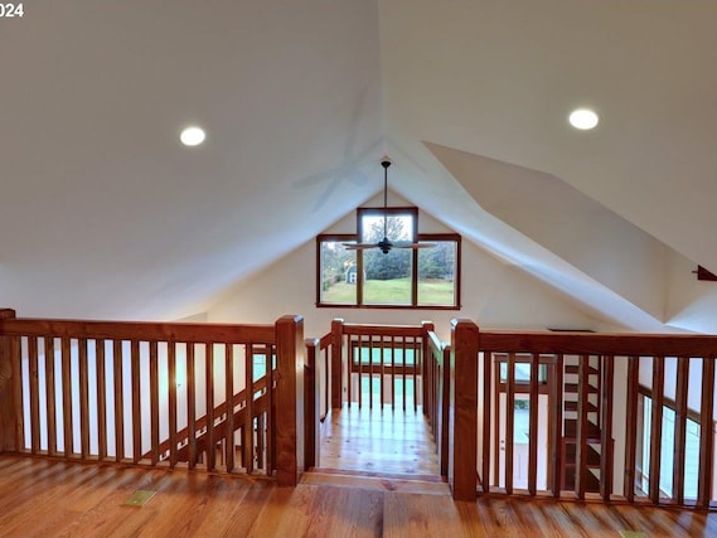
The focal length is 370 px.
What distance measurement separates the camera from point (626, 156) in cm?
205

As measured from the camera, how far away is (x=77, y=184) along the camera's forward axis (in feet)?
6.92

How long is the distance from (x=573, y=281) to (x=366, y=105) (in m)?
3.34

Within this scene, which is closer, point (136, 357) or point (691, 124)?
point (691, 124)

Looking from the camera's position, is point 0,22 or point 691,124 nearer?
point 0,22

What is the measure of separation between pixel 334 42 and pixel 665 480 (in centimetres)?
603

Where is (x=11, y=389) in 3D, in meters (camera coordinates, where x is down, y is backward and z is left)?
(0.73, -2.30, 2.07)

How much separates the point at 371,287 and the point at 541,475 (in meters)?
4.61

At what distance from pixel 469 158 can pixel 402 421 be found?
8.63 ft

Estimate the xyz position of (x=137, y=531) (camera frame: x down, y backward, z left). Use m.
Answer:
(1.11, -1.62, 0.94)

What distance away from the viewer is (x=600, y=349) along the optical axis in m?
1.76

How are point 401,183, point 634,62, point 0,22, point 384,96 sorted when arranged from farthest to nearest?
point 401,183 > point 384,96 > point 634,62 > point 0,22

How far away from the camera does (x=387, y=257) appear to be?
6.73m

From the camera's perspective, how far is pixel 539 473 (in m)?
6.72

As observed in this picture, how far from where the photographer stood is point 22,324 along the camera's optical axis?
2.22m

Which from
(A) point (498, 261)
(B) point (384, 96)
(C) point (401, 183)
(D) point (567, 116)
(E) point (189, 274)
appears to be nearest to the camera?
(D) point (567, 116)

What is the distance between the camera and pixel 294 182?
144 inches

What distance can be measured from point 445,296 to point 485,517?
5055mm

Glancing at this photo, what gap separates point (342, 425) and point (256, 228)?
230 centimetres

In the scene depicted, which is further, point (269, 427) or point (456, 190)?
point (456, 190)

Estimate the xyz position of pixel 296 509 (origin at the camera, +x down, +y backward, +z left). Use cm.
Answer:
(112, -174, 28)

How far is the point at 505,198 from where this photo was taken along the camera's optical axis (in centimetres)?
347

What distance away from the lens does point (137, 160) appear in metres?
2.19
